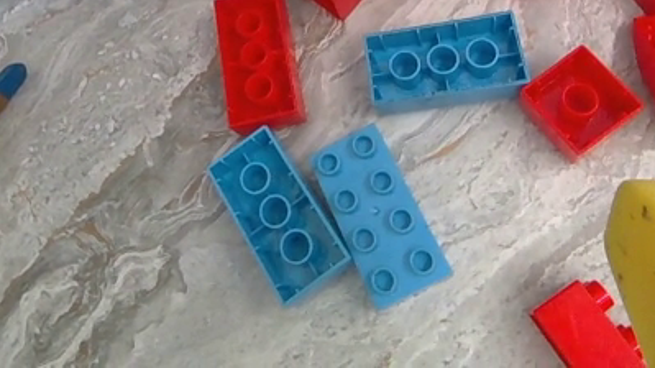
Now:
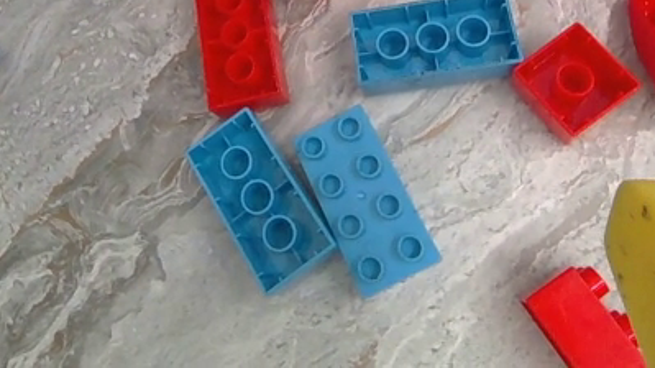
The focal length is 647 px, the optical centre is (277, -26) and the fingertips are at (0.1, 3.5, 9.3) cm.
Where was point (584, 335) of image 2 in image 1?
[590, 347]
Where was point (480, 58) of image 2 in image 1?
[488, 79]
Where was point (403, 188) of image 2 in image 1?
[415, 204]
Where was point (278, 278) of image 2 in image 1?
[295, 290]
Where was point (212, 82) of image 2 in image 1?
[232, 102]
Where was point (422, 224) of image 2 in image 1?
[434, 239]
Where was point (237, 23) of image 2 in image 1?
[256, 45]
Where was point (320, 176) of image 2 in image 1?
[336, 192]
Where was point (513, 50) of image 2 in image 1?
[520, 71]
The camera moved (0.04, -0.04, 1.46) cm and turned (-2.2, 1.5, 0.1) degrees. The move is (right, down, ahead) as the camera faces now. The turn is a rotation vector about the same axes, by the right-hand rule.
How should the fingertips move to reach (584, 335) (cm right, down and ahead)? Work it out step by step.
In image 1: (590, 347)
Lens distortion: small
With the camera's turn undone = (590, 347) rotated by (2.2, -1.5, -0.1) degrees = (564, 310)
Shift in y = 310 - 335 = -25 px
Pixels from centre = 310 - (-26) = 336 px
Depth = (focal length · move down - pixels from centre · move ahead) / shift = (647 · (-0.04) - 336 · 1.46) / (-25) = (-25.88 - 490.56) / (-25) = -516.44 / (-25) = 20.7 cm
Right of the camera ≈ 10.0 cm
Down from the camera ≈ 11.7 cm
From the fingertips = (right, down, depth) - fingertips = (10.0, 11.7, 20.7) - (0.1, 3.5, 9.3) = (9.9, 8.2, 11.4) cm
Between the fingers? no
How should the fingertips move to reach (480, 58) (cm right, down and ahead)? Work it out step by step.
In image 1: (488, 79)
Lens distortion: small, but the point shifts too little to triangulate reliably
Estimated depth ≈ 25.9 cm
Right of the camera = (x - centre x) · depth / focal length = (480 - 277) · 25.9 / 647 = 8.1 cm
Down from the camera = (y - centre y) · depth / focal length = (58 - (-26)) · 25.9 / 647 = 3.4 cm
From the fingertips = (right, down, depth) - fingertips = (8.1, 3.4, 25.9) - (0.1, 3.5, 9.3) = (8.0, -0.1, 16.6) cm
Between the fingers? no
